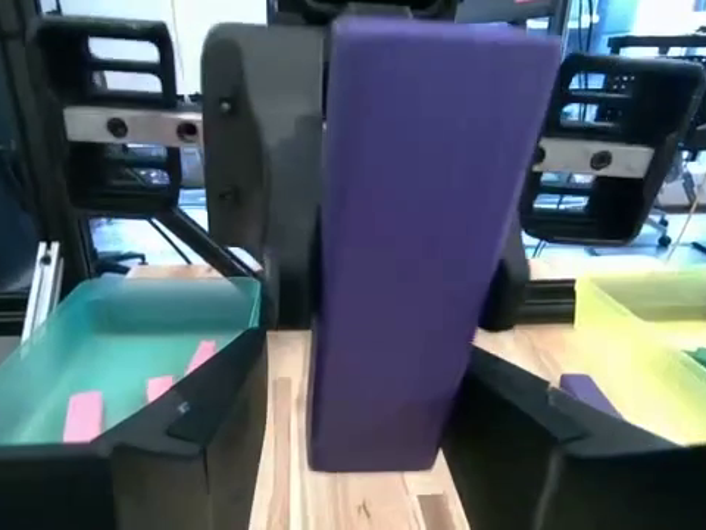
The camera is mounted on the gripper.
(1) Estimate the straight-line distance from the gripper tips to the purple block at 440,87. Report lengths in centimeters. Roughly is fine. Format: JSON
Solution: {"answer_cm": 7}
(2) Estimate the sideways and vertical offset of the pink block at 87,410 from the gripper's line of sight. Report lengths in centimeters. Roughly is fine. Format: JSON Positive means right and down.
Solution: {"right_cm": -19, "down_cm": 19}
